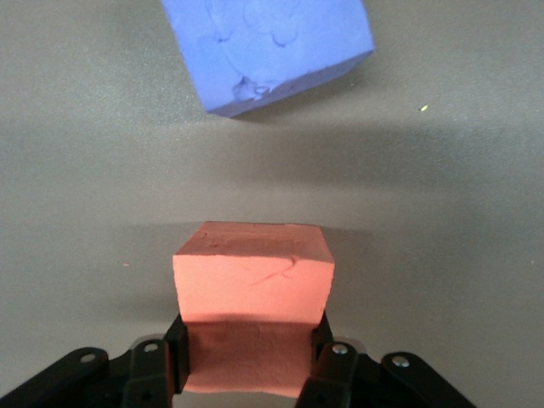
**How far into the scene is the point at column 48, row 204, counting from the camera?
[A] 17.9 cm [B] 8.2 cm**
[A] 17.9 cm

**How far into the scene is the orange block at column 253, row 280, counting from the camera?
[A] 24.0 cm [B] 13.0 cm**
[B] 13.0 cm

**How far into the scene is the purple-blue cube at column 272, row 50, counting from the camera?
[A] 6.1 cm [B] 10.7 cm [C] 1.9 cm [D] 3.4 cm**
[B] 10.7 cm

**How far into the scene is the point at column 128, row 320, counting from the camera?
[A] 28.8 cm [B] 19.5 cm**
[B] 19.5 cm

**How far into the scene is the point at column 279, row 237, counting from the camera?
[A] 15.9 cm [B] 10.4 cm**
[A] 15.9 cm

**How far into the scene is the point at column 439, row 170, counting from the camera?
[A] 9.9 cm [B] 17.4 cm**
[B] 17.4 cm

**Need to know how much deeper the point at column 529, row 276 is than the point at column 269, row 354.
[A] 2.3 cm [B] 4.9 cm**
[B] 4.9 cm

